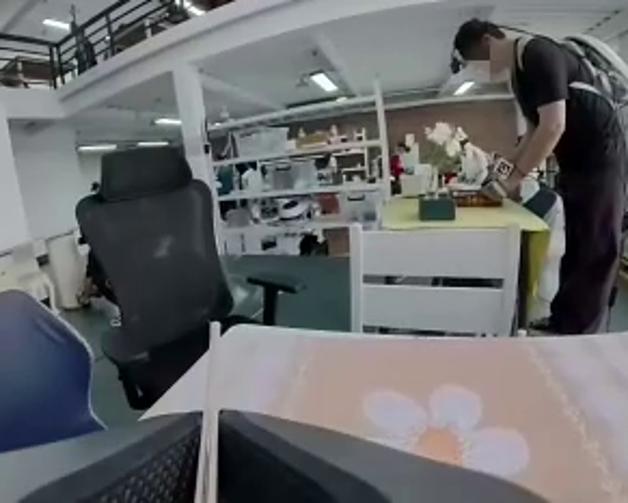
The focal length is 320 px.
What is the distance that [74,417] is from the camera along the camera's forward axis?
616 mm

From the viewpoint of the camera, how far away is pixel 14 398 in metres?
0.49

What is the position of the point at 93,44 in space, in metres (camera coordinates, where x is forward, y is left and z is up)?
(3.588, 3.089, 3.211)

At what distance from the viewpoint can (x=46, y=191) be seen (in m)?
4.37

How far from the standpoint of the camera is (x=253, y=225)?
3.90 metres

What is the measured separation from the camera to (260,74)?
15.589ft

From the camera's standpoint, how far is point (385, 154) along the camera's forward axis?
10.400ft

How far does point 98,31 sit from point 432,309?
5.26 metres

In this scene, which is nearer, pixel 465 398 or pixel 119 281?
pixel 465 398

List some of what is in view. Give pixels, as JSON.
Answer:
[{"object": "card", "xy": [203, 452]}]

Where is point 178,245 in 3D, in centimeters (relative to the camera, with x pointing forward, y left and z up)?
(108.5, 48.2, 2.4)

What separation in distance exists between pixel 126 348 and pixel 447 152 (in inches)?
50.07

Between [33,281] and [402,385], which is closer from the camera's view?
[402,385]

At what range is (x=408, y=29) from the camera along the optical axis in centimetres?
358.0

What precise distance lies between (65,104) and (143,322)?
4.73 m

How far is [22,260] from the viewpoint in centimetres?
211.3

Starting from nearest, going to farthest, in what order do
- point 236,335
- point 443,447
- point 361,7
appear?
point 443,447, point 236,335, point 361,7

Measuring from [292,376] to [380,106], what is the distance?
307.2cm
